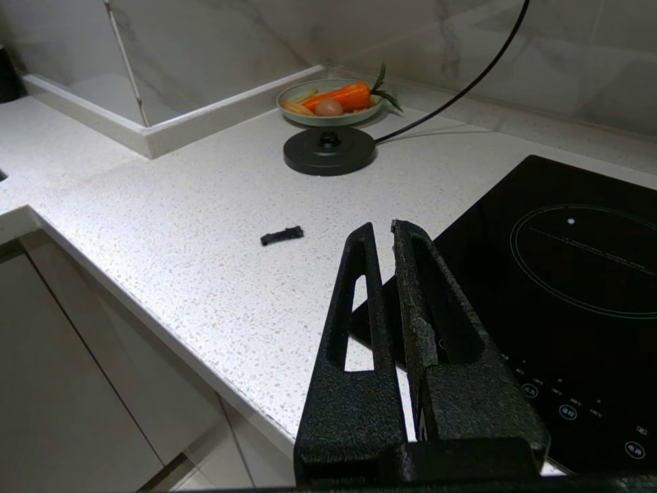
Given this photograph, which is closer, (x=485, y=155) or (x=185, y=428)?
(x=485, y=155)

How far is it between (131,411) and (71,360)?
208 mm

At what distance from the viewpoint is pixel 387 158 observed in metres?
0.660

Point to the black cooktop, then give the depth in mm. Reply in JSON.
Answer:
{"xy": [601, 287], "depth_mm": 417}

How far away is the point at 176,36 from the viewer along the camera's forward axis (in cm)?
66.9

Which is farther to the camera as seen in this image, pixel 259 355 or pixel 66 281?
pixel 66 281

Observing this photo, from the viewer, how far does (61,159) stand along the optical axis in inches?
28.46

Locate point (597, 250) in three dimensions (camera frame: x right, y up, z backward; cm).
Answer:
(29.2, -0.4, -46.0)

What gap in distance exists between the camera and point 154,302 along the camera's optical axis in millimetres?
456

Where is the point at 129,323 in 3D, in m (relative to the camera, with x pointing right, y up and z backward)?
(-0.285, -0.111, -0.652)

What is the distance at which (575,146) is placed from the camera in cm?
62.8

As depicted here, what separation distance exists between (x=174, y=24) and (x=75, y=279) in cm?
42.2

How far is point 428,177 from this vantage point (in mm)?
609

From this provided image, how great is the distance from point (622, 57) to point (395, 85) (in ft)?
1.217

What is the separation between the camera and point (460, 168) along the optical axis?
2.044ft

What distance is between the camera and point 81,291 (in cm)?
74.4

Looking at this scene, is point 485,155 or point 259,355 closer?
point 259,355

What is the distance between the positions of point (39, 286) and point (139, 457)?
1.669ft
